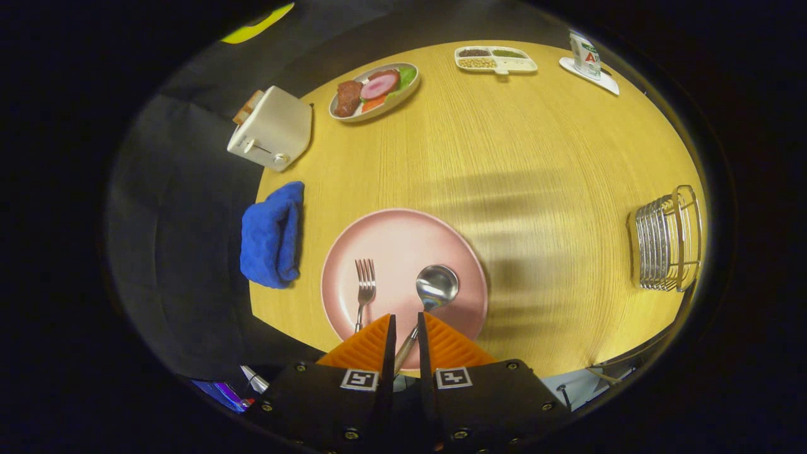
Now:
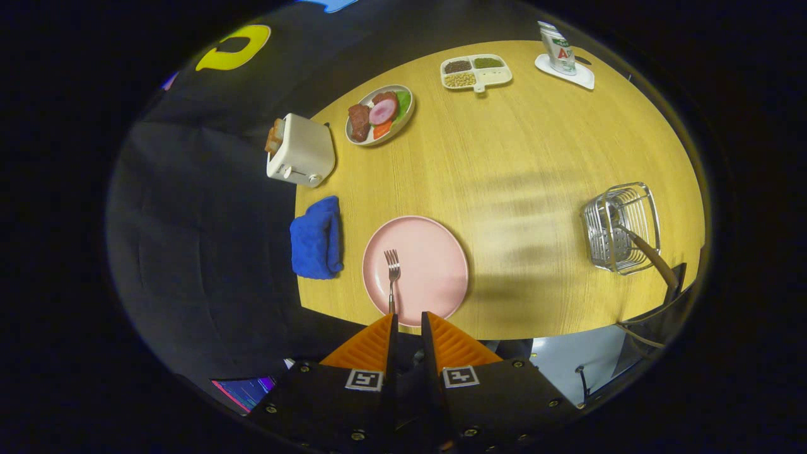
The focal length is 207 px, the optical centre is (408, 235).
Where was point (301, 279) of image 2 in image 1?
[251, 283]
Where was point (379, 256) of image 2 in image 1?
[348, 263]
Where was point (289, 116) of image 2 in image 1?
[271, 88]
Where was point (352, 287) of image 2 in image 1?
[308, 303]
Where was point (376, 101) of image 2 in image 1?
[373, 77]
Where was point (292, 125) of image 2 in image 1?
[270, 96]
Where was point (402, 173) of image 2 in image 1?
[392, 153]
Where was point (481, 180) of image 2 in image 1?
[505, 169]
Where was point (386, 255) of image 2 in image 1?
[357, 266]
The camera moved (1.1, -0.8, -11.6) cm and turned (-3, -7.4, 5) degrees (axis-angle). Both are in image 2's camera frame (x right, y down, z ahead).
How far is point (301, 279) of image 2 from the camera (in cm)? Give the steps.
In image 1: (251, 283)
Lens distortion: too large to triangulate
Depth by eye ≈ 55.0 cm
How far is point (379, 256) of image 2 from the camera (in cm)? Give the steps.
In image 1: (348, 263)
Lens distortion: small
Without the rotation = (348, 263) rotated by (3, 7.4, -5) degrees = (378, 255)
Parallax in x = 378 - 379 = -1 px, too small to triangulate
Depth by eye ≈ 38.0 cm
